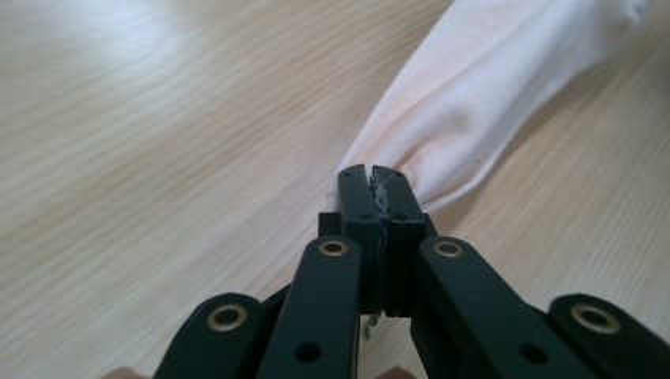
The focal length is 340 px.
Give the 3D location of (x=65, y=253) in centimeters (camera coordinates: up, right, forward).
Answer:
(-2.2, -9.4, 11.8)

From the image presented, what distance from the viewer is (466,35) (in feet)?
0.501

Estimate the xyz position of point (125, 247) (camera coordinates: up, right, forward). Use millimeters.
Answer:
(-20, -75, 121)

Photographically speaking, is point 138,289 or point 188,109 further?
point 188,109

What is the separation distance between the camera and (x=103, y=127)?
143 millimetres

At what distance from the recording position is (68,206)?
126 millimetres

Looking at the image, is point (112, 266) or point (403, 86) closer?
point (112, 266)

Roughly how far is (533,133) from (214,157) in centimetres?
15.2

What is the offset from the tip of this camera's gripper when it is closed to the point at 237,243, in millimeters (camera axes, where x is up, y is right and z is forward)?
(-13, -46, 13)

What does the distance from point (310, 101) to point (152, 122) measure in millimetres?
70

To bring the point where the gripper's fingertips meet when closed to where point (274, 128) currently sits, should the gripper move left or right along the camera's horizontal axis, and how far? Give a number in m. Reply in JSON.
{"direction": "left", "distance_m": 0.037}

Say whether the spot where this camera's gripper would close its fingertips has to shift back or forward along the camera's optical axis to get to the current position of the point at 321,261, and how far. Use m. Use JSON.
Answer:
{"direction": "back", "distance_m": 0.043}

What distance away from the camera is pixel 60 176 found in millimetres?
131

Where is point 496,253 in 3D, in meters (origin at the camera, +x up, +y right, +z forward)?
(-0.026, 0.065, 0.137)

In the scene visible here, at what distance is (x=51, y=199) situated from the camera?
4.96 inches

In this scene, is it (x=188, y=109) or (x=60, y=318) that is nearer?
(x=60, y=318)

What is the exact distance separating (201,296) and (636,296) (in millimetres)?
167

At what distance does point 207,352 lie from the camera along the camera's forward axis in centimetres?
5.2

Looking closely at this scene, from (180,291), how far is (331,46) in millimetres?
137

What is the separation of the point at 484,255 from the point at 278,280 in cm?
8.1

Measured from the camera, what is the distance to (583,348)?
0.170ft

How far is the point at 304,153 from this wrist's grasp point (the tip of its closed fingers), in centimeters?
4.7

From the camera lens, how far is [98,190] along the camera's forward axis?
5.11 inches

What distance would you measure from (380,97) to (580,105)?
11.1 cm

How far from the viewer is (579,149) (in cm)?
16.8
